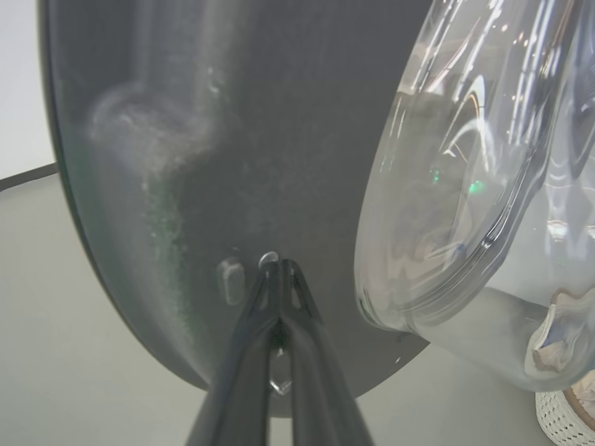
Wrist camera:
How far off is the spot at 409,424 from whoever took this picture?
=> 47.3 cm.
